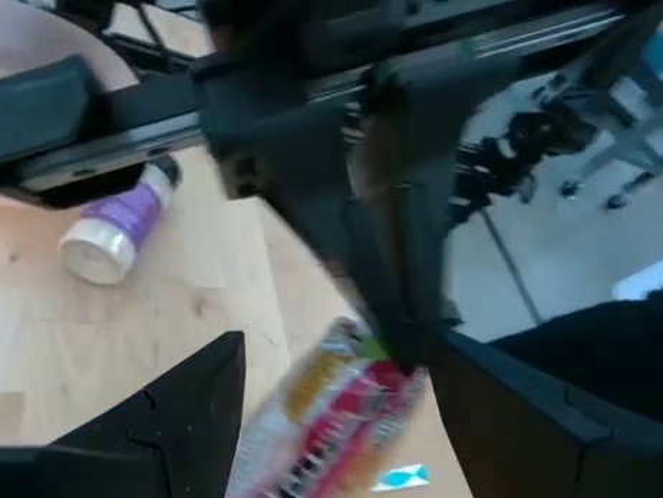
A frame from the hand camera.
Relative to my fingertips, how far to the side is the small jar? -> 13.1 cm left
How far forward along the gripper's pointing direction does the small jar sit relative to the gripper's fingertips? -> 18.9 cm
